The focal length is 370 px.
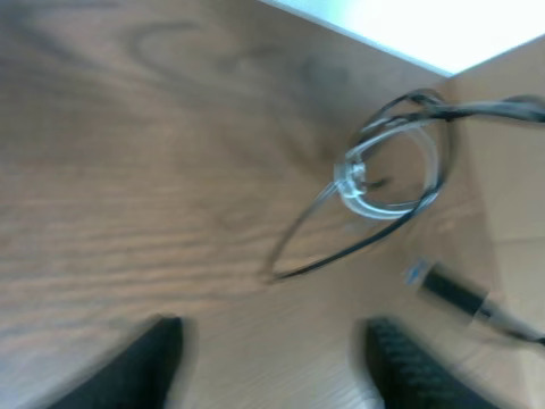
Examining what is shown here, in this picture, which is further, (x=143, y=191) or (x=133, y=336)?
(x=143, y=191)

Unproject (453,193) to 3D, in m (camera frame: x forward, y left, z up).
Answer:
(0.763, -0.377, 0.022)

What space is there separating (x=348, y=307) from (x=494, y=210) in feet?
1.86

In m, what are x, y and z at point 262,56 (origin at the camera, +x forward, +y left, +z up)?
(0.448, 0.012, 0.180)

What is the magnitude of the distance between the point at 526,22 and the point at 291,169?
0.58 meters

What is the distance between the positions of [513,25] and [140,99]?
27.96 inches

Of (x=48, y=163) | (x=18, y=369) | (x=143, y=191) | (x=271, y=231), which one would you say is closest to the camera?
(x=18, y=369)

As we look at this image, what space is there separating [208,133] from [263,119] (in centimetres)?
8.3

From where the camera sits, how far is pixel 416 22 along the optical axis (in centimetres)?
60.5

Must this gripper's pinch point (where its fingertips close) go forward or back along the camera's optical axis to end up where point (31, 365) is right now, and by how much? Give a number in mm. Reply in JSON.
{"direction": "forward", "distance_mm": 147}

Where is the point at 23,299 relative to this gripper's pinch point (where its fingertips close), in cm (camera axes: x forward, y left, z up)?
(15.0, 16.6, -3.0)

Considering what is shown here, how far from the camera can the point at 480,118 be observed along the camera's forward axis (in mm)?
844

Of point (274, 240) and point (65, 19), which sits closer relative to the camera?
point (65, 19)

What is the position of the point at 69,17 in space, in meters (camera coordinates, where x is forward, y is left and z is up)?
(0.301, 0.166, 0.153)

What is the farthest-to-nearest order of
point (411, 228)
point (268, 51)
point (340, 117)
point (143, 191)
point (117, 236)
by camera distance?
point (411, 228)
point (340, 117)
point (268, 51)
point (143, 191)
point (117, 236)

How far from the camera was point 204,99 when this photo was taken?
37.8 cm

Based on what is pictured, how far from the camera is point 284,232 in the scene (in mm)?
419

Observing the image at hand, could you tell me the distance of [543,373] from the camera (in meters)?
0.79

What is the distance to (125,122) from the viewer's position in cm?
31.6

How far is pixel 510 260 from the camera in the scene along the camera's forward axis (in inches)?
32.23

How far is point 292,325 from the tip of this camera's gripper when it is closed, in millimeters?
321

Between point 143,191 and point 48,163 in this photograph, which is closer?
point 48,163

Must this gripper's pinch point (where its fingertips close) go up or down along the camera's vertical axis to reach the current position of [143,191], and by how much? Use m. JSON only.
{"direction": "up", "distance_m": 0.045}

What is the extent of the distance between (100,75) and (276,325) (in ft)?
0.94

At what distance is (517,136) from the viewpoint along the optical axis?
79.2 centimetres

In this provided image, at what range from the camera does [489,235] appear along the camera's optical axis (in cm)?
84.7

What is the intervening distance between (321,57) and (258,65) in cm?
13.6
